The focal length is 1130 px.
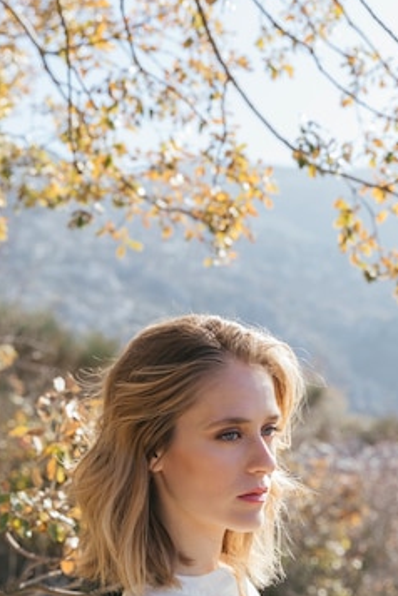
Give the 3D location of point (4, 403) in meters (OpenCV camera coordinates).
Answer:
(-1.60, 0.87, 9.34)

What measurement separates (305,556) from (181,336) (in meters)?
6.10

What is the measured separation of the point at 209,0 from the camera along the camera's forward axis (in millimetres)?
4063

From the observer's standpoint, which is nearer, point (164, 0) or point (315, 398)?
point (164, 0)

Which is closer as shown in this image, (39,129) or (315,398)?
(39,129)

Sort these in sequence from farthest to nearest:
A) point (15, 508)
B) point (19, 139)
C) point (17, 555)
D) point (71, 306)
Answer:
point (71, 306)
point (17, 555)
point (19, 139)
point (15, 508)

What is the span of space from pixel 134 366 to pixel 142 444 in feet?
0.46

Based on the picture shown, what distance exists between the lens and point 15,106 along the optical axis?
17.5ft

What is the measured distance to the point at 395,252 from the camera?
379 centimetres

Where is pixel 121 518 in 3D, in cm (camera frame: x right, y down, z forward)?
(-13, 37, 190)

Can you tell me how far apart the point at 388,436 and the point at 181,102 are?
14.6m

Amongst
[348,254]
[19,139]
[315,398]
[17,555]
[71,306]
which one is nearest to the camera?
[348,254]

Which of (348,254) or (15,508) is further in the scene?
(348,254)

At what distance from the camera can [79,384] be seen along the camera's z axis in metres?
2.76

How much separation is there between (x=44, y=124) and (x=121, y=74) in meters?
0.97

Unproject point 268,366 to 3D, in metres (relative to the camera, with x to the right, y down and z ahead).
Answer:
(0.12, 0.12, 2.02)

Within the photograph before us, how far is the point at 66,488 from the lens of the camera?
2.68m

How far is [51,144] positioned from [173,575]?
3175mm

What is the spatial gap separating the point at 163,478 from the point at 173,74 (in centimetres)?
288

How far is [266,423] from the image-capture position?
194 centimetres

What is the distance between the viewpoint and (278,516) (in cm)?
240

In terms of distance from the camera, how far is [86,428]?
8.34ft

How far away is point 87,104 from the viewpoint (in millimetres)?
4106
